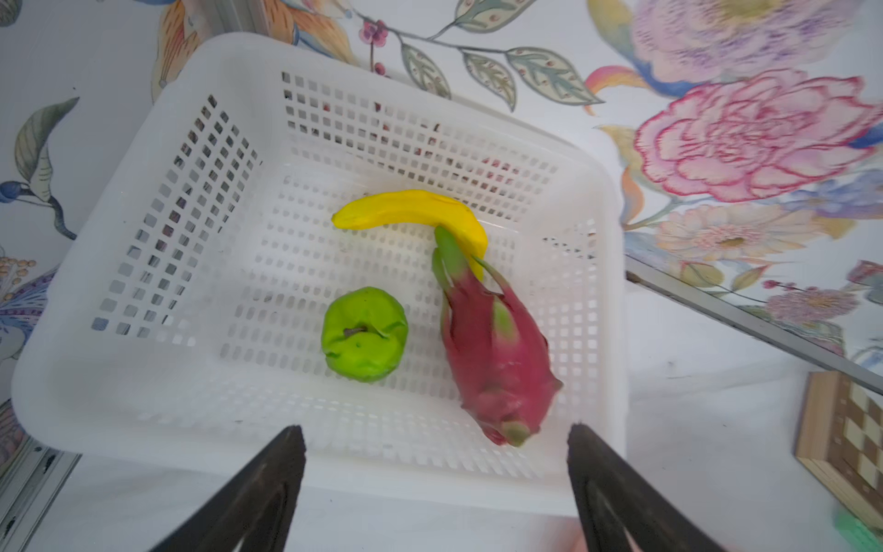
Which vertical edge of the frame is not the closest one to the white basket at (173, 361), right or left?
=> right
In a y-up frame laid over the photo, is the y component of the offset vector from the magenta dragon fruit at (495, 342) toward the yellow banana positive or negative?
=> positive
